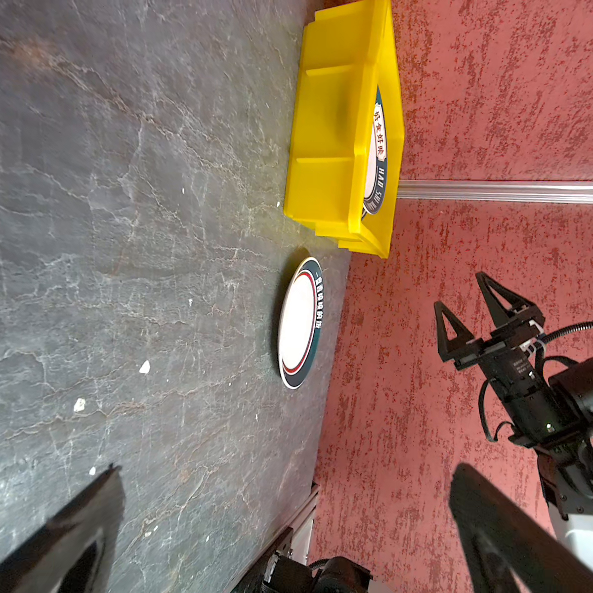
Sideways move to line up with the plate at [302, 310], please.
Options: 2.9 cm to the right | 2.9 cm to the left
2.9 cm to the right
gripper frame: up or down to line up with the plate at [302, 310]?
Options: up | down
down
